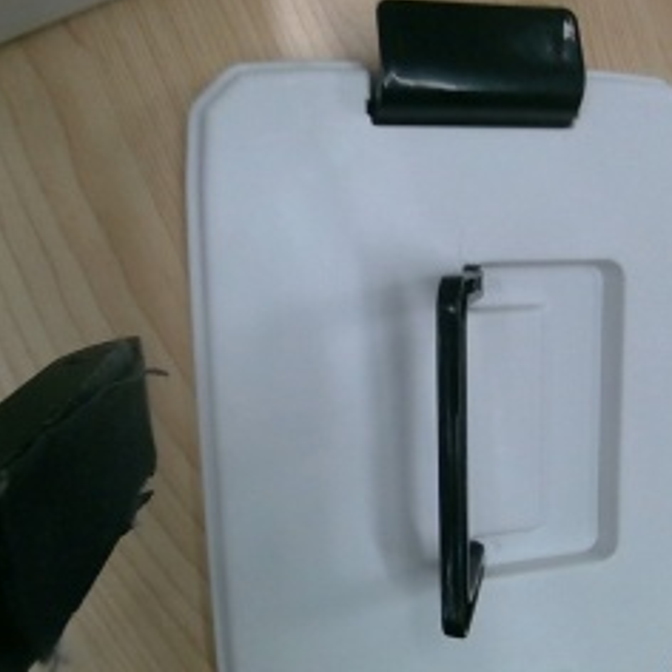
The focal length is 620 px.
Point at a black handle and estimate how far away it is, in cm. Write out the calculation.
Pixel: (462, 550)
Opposite edges: (457, 277), (461, 636)
Apparent size = √((461 − 457)² + (636 − 277)²) = 359 px
Actual size ≈ 10.1 cm
Depth = focal length × actual size ÷ apparent size = 620 × 10.1 ÷ 359 = 17.4 cm
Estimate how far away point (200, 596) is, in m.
0.225
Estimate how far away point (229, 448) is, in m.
0.193
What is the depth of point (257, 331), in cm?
19.1
